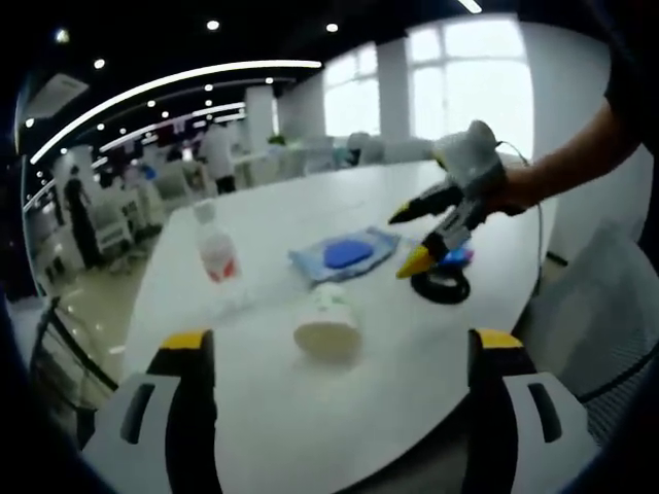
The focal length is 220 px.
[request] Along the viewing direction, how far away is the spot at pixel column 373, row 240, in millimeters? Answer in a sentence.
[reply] The distance between the lens and the spot at pixel column 373, row 240 is 487 mm.
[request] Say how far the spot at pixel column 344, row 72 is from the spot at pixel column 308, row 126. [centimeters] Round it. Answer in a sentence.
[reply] The real-world distance between the spot at pixel column 344, row 72 and the spot at pixel column 308, row 126 is approximately 176 cm.
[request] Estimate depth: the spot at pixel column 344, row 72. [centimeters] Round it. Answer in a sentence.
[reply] The camera sees the spot at pixel column 344, row 72 at a depth of 335 cm.
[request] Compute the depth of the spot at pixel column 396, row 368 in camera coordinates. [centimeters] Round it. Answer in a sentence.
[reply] From the lens, the spot at pixel column 396, row 368 is about 22 cm away.
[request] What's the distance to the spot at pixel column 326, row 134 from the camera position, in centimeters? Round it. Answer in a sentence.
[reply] The distance from the camera to the spot at pixel column 326, row 134 is 440 cm.
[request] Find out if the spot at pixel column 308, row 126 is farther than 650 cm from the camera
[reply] No
